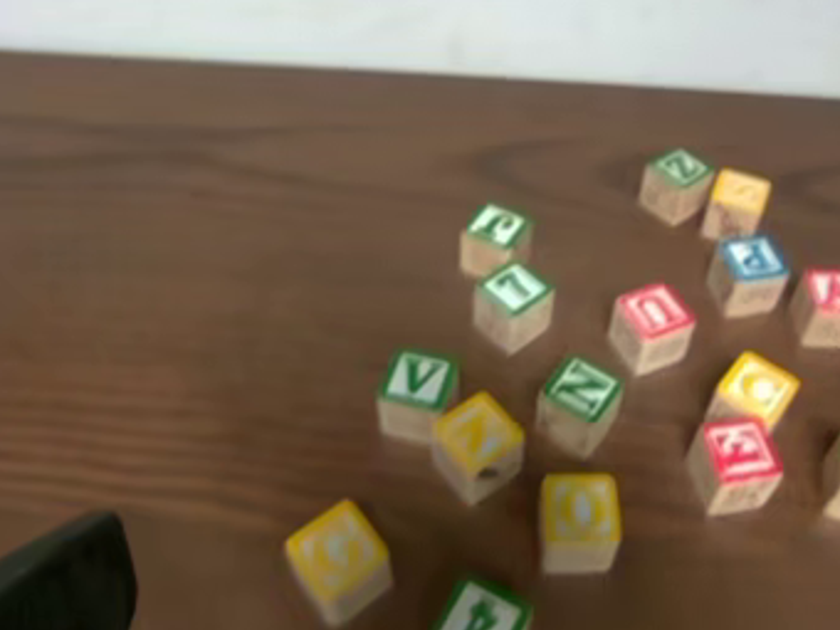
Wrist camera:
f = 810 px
Turning the camera which way, right or left, would fail to move the red-edged block at (651, 319) toward the centre of the frame?
Left.
If you packed items into a bag while scanning the picture left to right, would the wooden block at (339, 557) go in after the red-edged block at (651, 319)?
No.
Sweeping the gripper from the image's right edge toward its left edge, which object does it meet first, the wooden block at (339, 557) or the cube at (475, 443)?
The cube.
